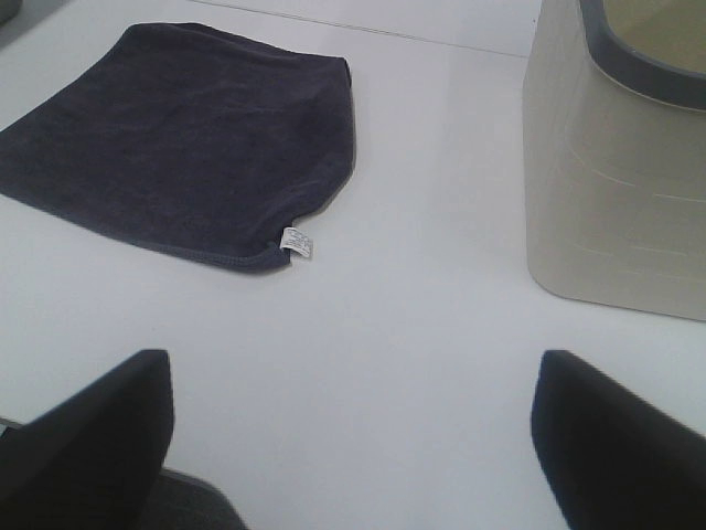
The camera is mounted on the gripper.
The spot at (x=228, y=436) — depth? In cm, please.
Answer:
35.7 cm
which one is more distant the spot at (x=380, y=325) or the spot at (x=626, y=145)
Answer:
The spot at (x=380, y=325)
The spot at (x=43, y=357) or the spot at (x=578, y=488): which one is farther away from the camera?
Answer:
The spot at (x=43, y=357)
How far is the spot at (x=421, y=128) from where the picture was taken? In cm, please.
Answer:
57.0 cm
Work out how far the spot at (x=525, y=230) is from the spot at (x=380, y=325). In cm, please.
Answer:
16.3 cm
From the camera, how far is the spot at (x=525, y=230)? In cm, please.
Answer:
48.1 cm
